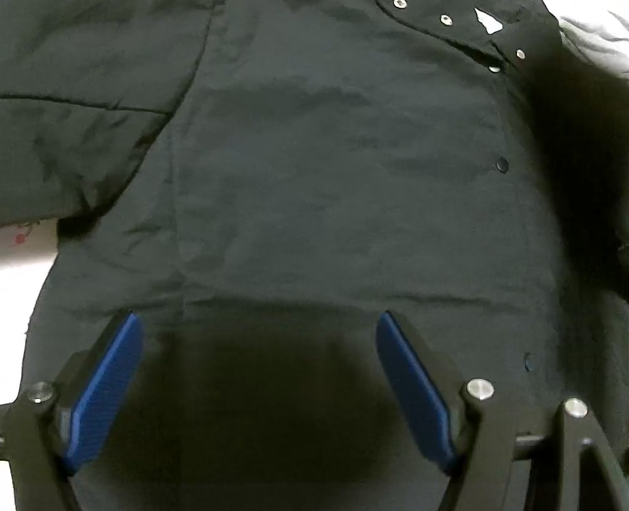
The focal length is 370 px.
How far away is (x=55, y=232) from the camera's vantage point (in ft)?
0.500

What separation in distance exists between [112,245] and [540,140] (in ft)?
1.190

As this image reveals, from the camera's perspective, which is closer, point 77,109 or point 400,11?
point 77,109

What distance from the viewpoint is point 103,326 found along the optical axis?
138mm

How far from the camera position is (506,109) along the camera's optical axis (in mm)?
288

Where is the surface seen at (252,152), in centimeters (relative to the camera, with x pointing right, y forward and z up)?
(-3.0, 17.7, 5.1)

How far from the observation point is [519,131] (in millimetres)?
292

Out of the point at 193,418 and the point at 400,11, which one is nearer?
the point at 193,418

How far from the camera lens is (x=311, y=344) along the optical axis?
176mm

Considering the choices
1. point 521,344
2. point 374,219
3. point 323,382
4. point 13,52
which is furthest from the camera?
point 521,344

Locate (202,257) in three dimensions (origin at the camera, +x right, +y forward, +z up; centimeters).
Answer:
(-5.0, 16.1, -0.1)

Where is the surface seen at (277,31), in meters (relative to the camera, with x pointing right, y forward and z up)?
(-0.019, 0.203, 0.140)

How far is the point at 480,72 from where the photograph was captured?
0.285m

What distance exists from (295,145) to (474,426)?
160 mm

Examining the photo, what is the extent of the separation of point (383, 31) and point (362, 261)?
7.60 inches

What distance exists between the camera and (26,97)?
0.098 meters

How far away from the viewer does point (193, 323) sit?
0.156m

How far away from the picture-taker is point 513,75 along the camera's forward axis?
305 mm

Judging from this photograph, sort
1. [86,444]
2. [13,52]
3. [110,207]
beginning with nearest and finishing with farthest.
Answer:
[86,444] → [13,52] → [110,207]

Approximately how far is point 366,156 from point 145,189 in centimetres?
12.7

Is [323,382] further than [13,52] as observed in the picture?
Yes

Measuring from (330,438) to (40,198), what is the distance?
166 millimetres

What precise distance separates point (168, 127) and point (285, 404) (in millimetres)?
139
